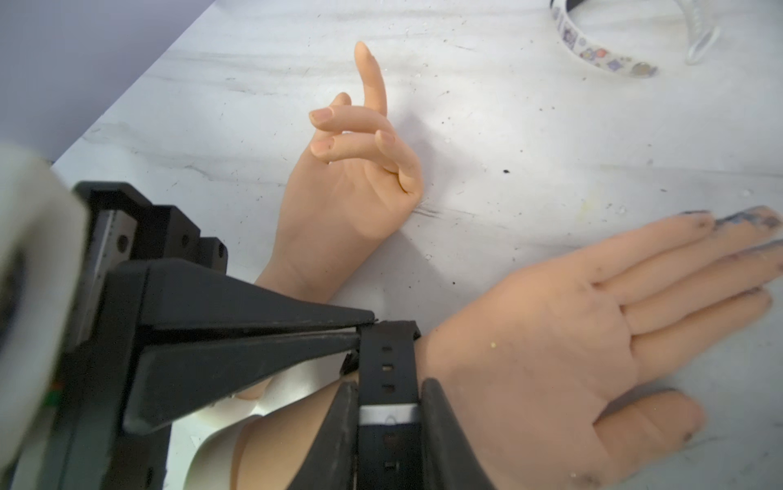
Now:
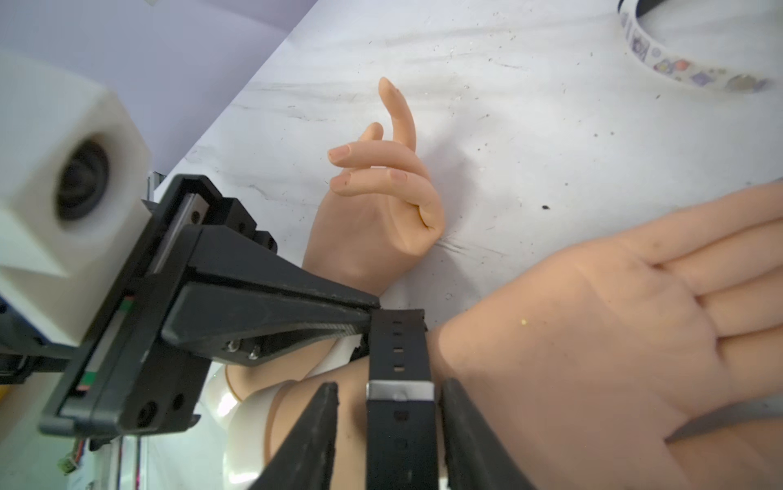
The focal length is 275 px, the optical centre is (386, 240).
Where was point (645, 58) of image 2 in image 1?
[573, 47]
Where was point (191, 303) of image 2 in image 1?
moved
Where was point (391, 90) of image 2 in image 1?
[368, 56]
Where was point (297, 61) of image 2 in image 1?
[231, 29]
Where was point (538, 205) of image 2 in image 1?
[500, 169]
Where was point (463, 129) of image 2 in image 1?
[425, 104]
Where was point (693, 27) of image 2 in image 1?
[604, 25]
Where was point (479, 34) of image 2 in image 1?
[432, 17]
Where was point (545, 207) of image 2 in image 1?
[505, 171]
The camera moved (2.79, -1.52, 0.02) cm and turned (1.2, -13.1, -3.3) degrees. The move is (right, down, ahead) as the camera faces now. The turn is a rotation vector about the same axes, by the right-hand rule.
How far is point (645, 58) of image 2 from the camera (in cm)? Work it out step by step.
In image 1: (573, 47)
Lens distortion: small, but non-square pixels can throw off triangulation
Depth by eye ≈ 15.8 cm
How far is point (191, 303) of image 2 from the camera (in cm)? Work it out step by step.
In image 1: it moved, so can't triangulate
Depth by eye ≈ 10.4 cm
